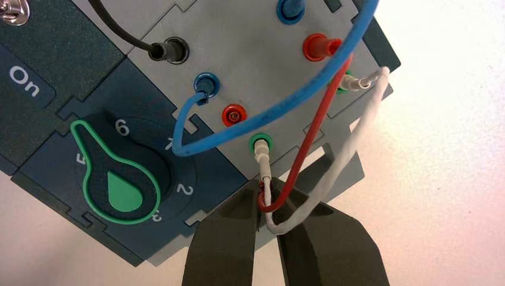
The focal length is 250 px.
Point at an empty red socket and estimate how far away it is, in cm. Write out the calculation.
Position in the image: (234, 115)
Edges: (221, 118), (244, 109)
Size in pixels = sqrt((244 - 221)^2 + (118 - 109)^2) = 25 px
Real size ≈ 1.4 cm
Distance from the camera = focal length * real size / size in pixels = 250 * 1.4 / 25 = 14.0 cm
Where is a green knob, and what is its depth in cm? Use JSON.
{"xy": [114, 179], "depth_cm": 13.3}
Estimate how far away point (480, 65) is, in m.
0.223
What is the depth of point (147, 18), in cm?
12.4
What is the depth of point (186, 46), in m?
0.128
